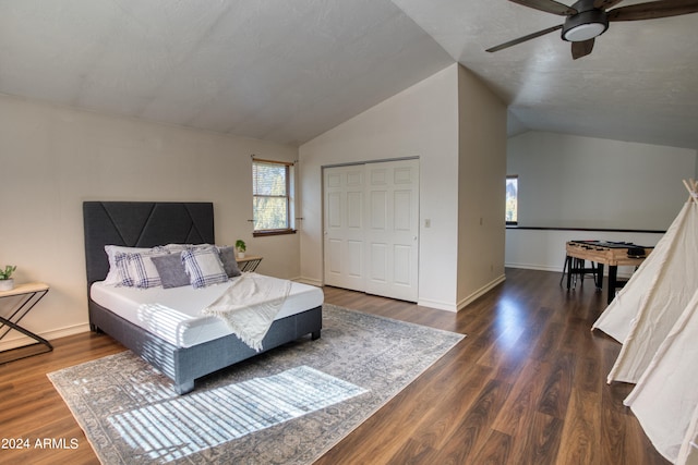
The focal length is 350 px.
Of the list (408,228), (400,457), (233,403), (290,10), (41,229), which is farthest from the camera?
(408,228)

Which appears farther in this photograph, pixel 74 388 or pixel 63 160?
pixel 63 160

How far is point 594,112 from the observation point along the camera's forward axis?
16.7 feet

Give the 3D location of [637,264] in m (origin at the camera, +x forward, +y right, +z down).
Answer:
(4.54, 3.70, 0.41)

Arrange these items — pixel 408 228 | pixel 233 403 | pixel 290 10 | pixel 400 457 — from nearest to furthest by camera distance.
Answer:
1. pixel 400 457
2. pixel 233 403
3. pixel 290 10
4. pixel 408 228

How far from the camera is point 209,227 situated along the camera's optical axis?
4.77 meters

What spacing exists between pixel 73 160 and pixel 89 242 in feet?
2.83

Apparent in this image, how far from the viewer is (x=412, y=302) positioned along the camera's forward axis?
498 centimetres

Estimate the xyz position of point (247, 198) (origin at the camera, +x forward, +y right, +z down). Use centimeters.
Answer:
(535, -154, -51)

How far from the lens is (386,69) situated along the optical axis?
13.7 feet

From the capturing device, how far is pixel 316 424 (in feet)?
7.35

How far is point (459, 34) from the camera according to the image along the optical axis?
3525mm

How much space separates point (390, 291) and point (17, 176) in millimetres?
4420

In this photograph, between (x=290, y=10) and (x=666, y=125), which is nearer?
(x=290, y=10)

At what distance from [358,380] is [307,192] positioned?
3855mm

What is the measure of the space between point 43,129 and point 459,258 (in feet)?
15.6

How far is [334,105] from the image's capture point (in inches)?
191

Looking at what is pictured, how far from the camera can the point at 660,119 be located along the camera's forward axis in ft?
15.9

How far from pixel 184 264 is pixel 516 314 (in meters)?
3.98

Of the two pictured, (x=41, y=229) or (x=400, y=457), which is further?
(x=41, y=229)

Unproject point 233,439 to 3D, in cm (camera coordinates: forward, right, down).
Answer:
(210, -68, 123)

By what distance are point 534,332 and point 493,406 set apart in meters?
1.72

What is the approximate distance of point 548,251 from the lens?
24.2ft
